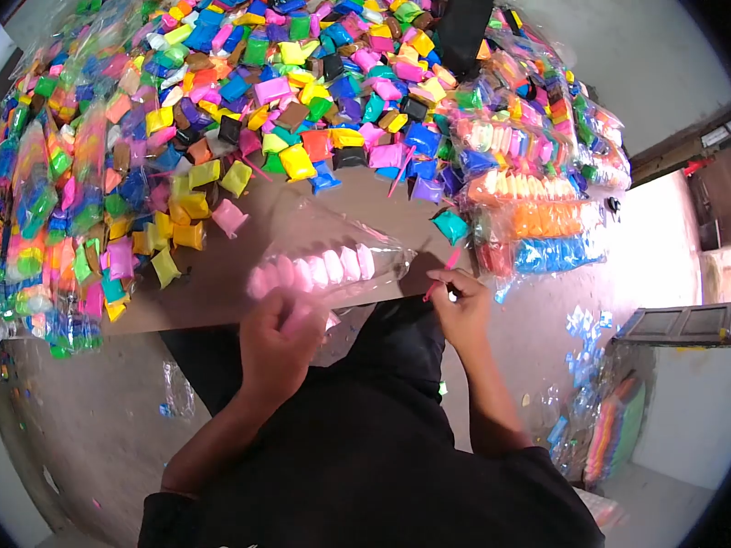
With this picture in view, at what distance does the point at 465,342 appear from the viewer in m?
0.36

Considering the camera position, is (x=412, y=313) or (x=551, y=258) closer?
(x=551, y=258)

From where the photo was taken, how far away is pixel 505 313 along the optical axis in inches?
48.02

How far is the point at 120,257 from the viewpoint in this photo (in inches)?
13.92

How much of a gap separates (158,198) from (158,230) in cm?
7.1

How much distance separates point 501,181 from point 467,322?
0.25 metres

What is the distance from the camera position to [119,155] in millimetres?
351

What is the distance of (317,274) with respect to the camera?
419 mm

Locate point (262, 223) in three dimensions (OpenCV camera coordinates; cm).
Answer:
(-17.7, -8.8, 45.7)

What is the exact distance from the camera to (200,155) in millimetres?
424

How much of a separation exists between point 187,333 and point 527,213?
0.63 m

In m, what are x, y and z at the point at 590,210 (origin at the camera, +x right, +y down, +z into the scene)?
(0.437, -0.119, 0.401)

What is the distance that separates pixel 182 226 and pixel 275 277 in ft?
0.67

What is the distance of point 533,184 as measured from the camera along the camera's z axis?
16.96 inches

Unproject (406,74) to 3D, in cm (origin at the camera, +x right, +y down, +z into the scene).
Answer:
(9.2, -41.5, 47.3)

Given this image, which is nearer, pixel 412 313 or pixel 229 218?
pixel 229 218

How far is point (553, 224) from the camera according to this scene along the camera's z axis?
0.38 metres

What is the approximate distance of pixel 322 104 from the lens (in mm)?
438

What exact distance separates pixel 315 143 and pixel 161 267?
34.7cm

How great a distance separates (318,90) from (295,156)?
17.2 centimetres
